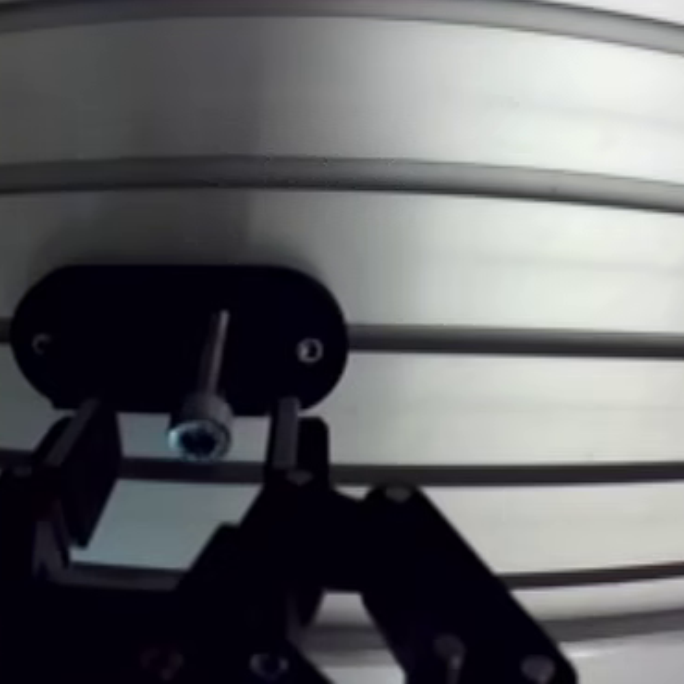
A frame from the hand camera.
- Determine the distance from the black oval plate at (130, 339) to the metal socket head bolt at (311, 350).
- 54 millimeters.
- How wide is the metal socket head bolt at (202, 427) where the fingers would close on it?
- 14 millimeters.
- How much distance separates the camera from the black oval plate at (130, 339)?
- 205 millimeters.
